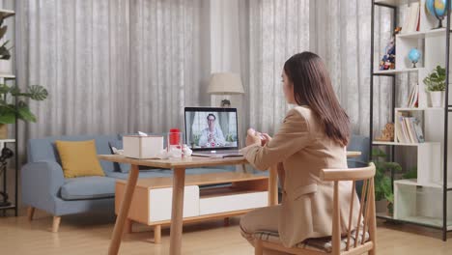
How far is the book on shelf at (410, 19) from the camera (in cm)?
429.3
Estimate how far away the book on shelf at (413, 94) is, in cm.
427.7
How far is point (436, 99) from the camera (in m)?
4.047
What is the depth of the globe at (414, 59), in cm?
429.7
